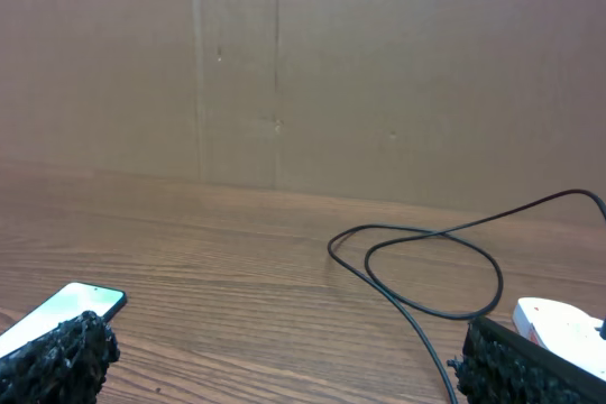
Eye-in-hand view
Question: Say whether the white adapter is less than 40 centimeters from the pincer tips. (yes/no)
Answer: Yes

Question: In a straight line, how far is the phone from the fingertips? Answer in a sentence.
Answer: The gap is 36.6 centimeters.

